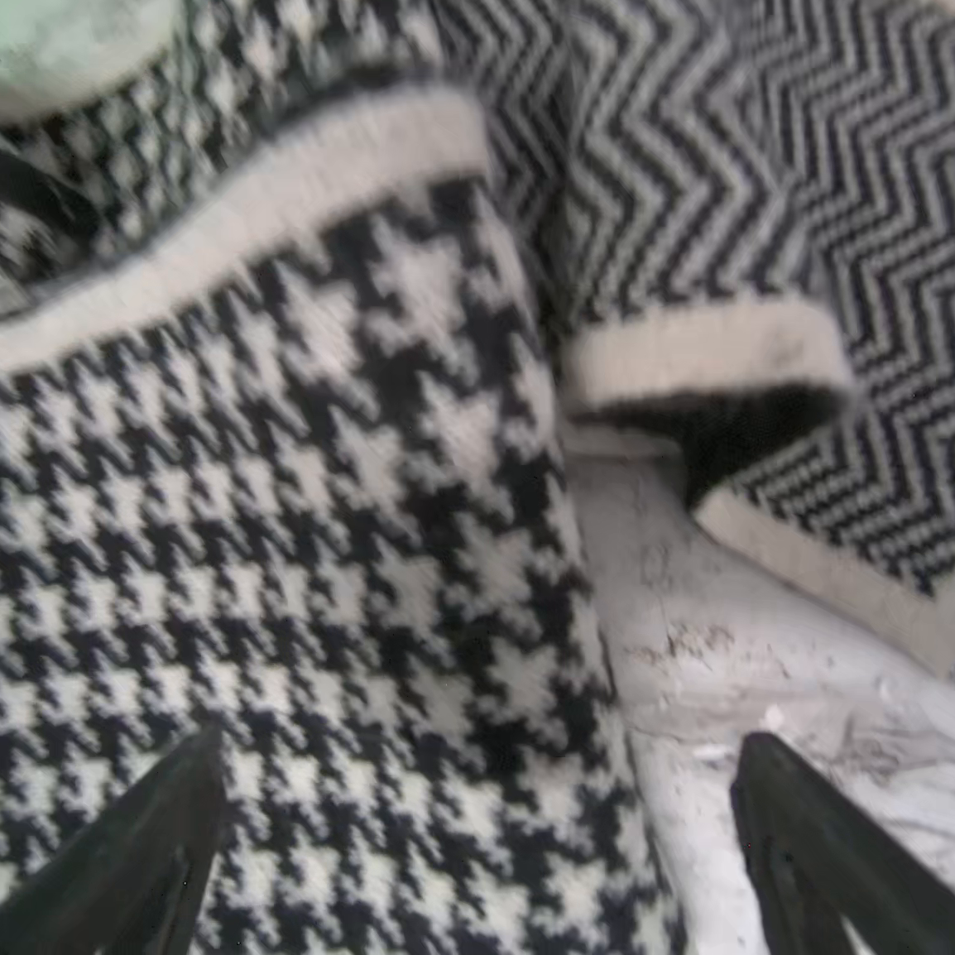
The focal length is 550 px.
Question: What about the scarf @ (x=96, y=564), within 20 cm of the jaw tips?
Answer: yep

